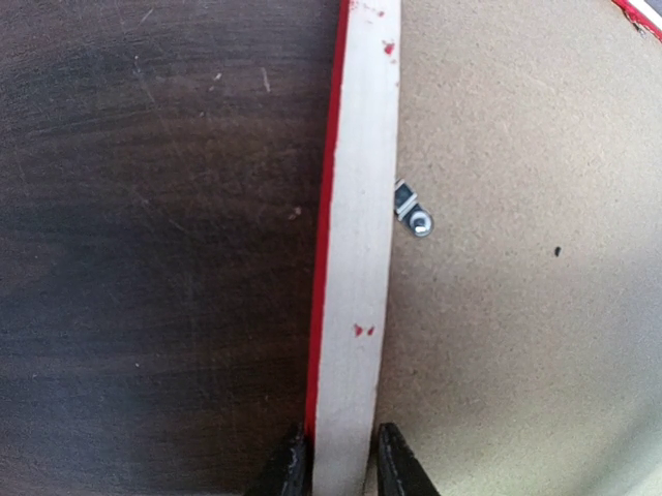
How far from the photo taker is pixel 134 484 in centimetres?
8.9

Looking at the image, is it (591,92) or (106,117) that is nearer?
(106,117)

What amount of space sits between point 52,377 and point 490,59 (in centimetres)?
18.3

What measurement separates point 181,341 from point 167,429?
3.1 centimetres

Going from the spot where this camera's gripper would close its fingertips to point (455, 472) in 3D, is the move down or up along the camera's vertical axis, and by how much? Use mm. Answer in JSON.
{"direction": "down", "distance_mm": 21}

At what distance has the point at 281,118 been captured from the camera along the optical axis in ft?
0.32

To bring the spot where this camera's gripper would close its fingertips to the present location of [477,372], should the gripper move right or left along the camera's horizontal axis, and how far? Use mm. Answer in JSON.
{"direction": "right", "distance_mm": 42}

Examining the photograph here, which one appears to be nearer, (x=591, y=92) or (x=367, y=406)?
(x=367, y=406)

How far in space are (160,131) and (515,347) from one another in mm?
130

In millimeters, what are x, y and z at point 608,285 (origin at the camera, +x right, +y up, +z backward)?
(109, -11, -111)

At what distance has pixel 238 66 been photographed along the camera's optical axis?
94mm

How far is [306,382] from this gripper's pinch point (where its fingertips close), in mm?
20

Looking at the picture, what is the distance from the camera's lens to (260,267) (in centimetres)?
9.7

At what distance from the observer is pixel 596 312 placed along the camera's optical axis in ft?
0.36

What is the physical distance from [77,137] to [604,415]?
0.762 ft

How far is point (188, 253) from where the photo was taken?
0.09 meters

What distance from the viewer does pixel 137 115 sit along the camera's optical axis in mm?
88

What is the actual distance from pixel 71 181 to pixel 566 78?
0.18 m

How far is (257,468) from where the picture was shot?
0.319ft

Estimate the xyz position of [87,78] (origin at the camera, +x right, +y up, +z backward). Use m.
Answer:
(-0.083, 0.060, -0.083)

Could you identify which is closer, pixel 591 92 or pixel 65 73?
pixel 65 73

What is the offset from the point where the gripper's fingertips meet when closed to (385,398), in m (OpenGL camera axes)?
(0.012, 0.013, -0.001)

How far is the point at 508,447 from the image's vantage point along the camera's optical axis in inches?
4.08

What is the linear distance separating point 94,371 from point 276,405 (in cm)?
5.9

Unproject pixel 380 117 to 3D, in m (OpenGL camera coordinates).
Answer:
(0.010, 0.036, -0.083)
